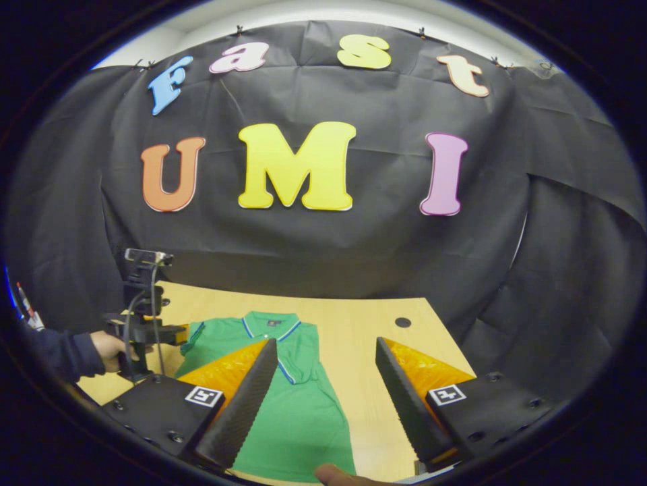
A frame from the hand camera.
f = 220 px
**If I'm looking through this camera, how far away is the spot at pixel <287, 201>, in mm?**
648 mm

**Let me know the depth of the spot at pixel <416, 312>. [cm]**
68.1 cm

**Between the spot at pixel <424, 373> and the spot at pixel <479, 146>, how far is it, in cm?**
83.7 cm

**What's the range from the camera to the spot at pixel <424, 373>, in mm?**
86 mm

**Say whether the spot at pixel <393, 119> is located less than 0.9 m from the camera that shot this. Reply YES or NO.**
YES

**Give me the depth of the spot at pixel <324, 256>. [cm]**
70.2 cm

